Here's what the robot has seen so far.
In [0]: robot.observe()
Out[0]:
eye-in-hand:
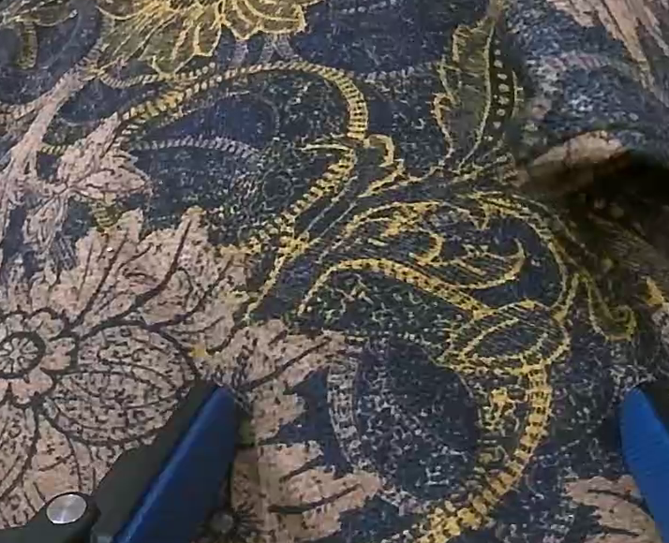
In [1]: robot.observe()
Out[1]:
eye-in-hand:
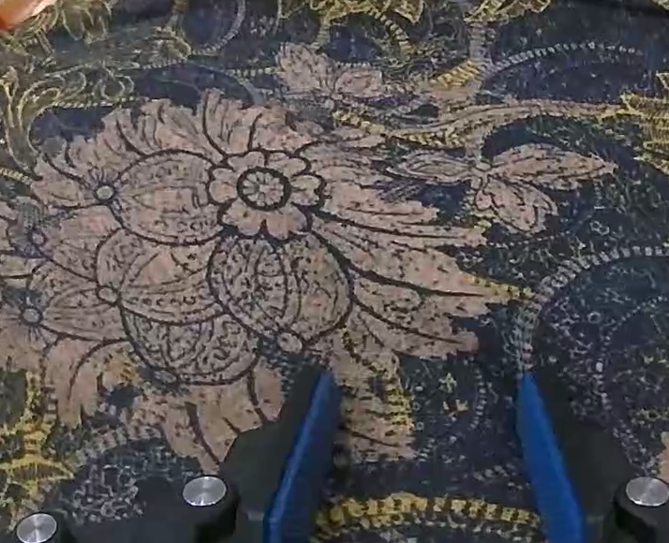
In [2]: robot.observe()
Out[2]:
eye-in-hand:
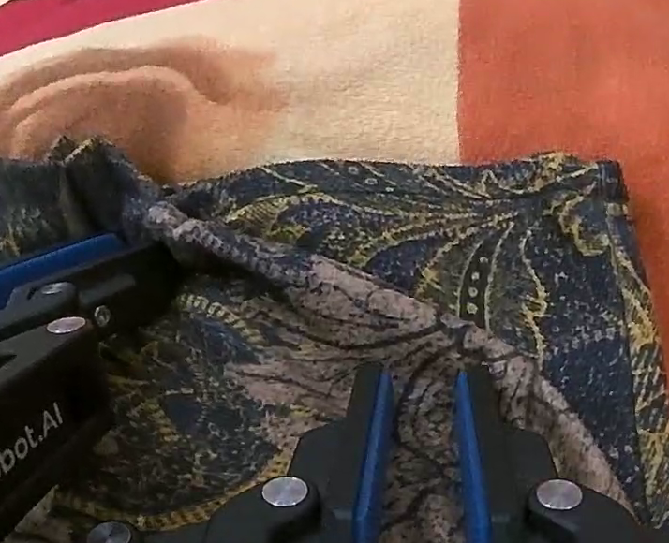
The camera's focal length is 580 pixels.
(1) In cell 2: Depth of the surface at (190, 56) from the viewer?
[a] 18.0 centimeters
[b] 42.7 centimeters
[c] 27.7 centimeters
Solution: [a] 18.0 centimeters
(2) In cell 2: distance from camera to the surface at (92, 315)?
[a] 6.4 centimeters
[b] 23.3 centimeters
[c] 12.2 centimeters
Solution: [c] 12.2 centimeters
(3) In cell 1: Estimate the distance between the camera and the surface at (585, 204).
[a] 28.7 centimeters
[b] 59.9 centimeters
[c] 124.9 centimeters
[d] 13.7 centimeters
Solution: [d] 13.7 centimeters
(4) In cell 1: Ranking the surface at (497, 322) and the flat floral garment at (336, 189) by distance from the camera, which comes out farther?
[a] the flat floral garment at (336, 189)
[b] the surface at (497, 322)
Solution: [a] the flat floral garment at (336, 189)
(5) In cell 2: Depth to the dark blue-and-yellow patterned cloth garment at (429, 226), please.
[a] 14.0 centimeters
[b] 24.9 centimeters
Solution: [a] 14.0 centimeters
